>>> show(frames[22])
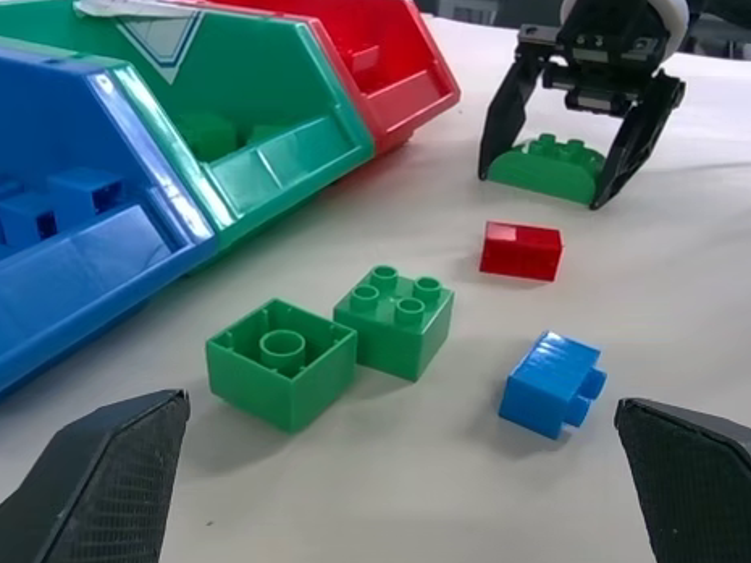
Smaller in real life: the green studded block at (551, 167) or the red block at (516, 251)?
red block

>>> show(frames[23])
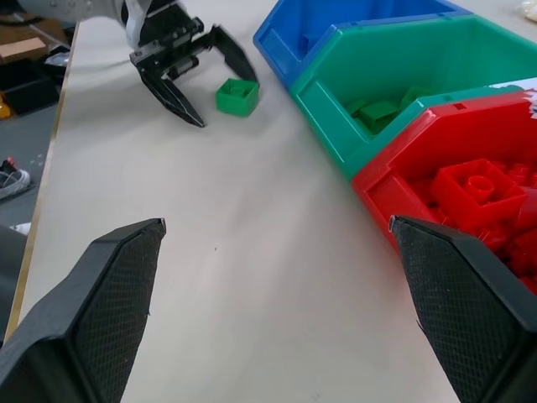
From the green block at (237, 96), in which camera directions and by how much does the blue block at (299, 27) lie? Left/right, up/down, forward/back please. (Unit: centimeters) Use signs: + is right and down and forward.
(+6.1, -9.2, +5.4)

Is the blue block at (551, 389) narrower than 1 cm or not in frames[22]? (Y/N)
N

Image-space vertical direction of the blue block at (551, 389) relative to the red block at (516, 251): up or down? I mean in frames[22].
down

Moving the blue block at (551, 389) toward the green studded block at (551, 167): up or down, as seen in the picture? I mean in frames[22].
up

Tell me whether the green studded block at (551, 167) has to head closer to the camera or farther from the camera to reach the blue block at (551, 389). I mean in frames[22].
closer

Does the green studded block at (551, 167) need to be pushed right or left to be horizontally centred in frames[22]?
left

